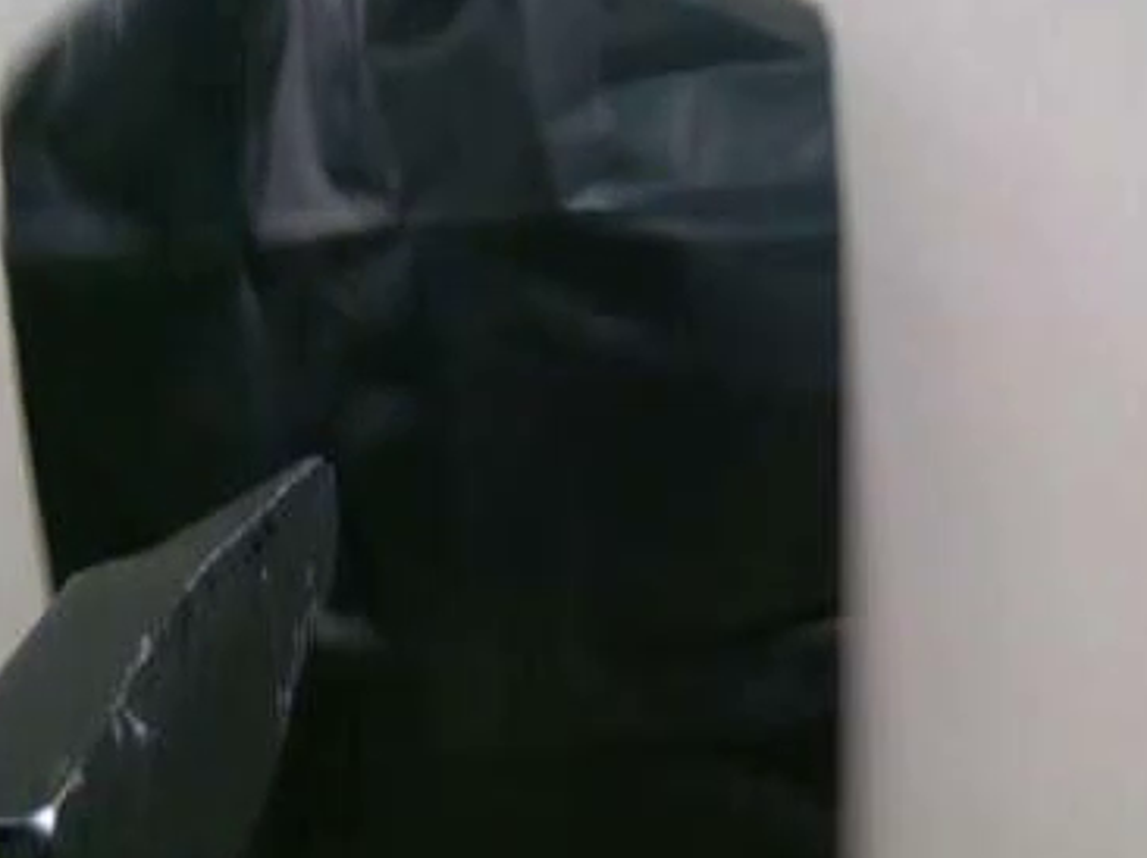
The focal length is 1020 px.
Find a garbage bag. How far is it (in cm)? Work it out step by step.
Position in the image: (421, 176)
Edges: (26, 413), (838, 413)
Apparent span = 838 - 26 = 812 px
Real span ~ 29.2 cm
Depth = focal length * real span / apparent span = 1020 * 29.2 / 812 = 36.7 cm
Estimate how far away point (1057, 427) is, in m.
0.386
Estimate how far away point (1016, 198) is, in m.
0.377
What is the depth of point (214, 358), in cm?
37.9
